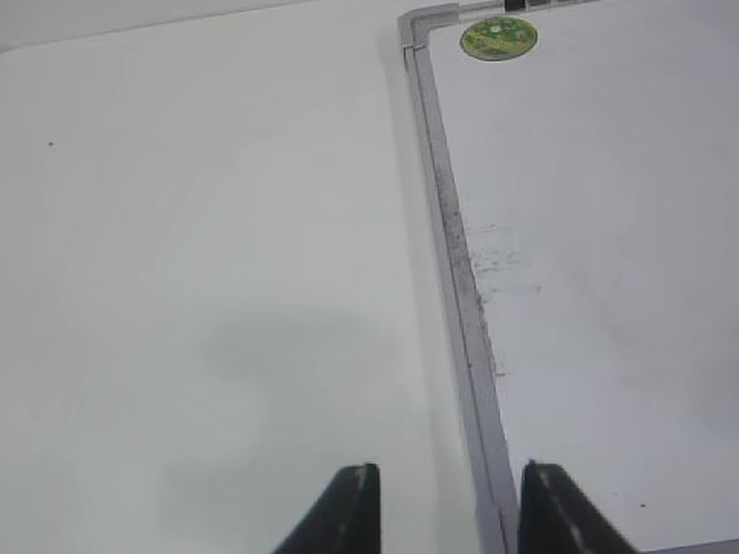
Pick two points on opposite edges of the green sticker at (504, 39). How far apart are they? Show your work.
Actual size ≈ 5.4 cm
Edge pixels: (462, 39), (536, 39)
Apparent size = 536 - 462 = 74 px
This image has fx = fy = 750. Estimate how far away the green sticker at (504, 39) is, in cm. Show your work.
Depth = focal length * actual size / apparent size = 750 * 5.4 / 74 = 54.7 cm
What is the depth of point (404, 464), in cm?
34.7
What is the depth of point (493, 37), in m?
0.557
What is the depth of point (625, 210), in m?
0.432
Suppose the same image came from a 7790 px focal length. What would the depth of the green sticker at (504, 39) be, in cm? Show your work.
Depth = focal length * actual size / apparent size = 7790 * 5.4 / 74 = 568.5 cm
